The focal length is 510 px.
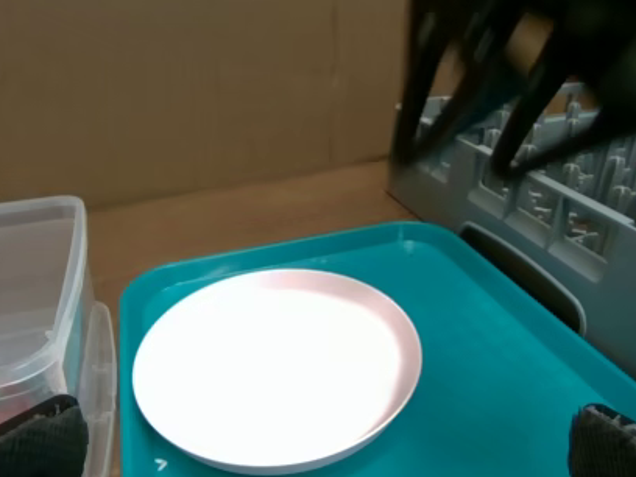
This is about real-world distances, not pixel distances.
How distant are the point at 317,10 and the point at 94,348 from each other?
0.436 m

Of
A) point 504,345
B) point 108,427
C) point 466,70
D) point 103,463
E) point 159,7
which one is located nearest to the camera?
point 466,70

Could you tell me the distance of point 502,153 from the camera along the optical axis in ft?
0.849

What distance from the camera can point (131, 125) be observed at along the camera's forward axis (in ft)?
1.837

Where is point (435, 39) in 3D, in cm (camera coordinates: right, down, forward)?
(4.7, -7.9, 20.1)

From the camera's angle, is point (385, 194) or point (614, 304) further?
point (385, 194)

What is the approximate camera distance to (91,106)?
53.7cm

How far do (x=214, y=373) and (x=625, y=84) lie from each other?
281mm

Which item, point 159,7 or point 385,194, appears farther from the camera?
point 385,194

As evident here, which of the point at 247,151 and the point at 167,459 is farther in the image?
the point at 247,151

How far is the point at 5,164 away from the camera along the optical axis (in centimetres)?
53.2

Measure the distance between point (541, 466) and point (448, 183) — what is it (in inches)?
11.15

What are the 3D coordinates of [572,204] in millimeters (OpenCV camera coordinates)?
(182, -24, 355)

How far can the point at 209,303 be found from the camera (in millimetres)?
388

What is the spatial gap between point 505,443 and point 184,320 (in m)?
0.230

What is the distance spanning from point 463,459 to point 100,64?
1.614 feet

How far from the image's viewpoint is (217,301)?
0.392 meters

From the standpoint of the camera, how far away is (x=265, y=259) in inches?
18.13

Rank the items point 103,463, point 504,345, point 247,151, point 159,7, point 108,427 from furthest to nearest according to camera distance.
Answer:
point 247,151 > point 159,7 > point 504,345 > point 108,427 > point 103,463

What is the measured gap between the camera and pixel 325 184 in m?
0.633

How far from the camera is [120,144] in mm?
564

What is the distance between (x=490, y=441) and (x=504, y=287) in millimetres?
150

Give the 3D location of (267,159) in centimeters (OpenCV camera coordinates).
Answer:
(-6.2, -9.8, 63.6)
